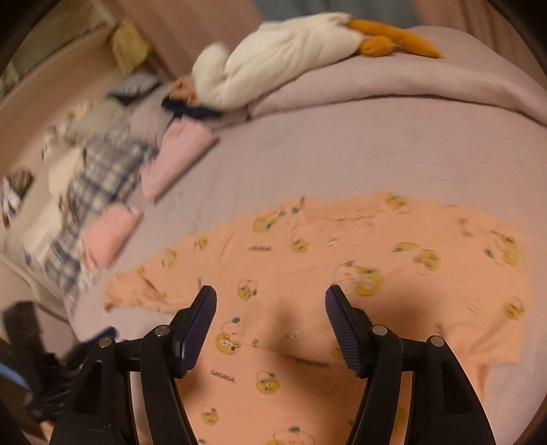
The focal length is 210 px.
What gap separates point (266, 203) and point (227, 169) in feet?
0.575

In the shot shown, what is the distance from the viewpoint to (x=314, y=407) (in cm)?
14.0

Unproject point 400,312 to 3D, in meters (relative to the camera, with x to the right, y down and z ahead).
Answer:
(0.116, 0.071, 0.157)

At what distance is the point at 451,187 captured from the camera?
0.193 metres

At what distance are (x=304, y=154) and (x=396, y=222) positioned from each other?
0.690 feet

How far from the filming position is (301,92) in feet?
1.410

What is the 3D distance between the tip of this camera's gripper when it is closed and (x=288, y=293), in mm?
96

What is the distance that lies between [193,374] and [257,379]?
0.089 meters

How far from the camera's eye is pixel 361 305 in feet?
0.584

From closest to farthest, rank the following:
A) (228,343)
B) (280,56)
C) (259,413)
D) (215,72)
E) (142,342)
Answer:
(142,342), (259,413), (228,343), (280,56), (215,72)

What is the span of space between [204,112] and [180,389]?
2.224 ft

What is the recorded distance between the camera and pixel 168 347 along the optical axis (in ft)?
0.219

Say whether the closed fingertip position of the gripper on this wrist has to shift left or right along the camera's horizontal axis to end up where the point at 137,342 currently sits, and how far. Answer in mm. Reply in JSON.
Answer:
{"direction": "left", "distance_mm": 59}

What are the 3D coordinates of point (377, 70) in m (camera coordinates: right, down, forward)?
(0.230, -0.362, 0.314)

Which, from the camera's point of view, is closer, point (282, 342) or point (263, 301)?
point (282, 342)

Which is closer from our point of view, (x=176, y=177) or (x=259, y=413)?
(x=259, y=413)

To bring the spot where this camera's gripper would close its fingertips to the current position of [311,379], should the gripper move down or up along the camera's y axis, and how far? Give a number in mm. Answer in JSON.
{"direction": "down", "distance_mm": 97}

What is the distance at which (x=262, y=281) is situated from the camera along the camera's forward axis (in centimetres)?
24.3

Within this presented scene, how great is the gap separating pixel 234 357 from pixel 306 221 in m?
0.184

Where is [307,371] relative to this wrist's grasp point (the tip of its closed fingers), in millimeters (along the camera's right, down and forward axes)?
(31, 91, 35)

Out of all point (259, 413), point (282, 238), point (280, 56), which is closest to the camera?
point (259, 413)

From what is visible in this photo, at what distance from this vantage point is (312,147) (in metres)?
0.350

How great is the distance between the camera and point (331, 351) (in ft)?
0.550

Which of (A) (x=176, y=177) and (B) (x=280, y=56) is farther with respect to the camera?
(A) (x=176, y=177)

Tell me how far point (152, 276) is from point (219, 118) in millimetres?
490

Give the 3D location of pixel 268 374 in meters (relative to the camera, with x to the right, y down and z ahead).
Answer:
(-0.005, 0.139, 0.177)

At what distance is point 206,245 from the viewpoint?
321 millimetres
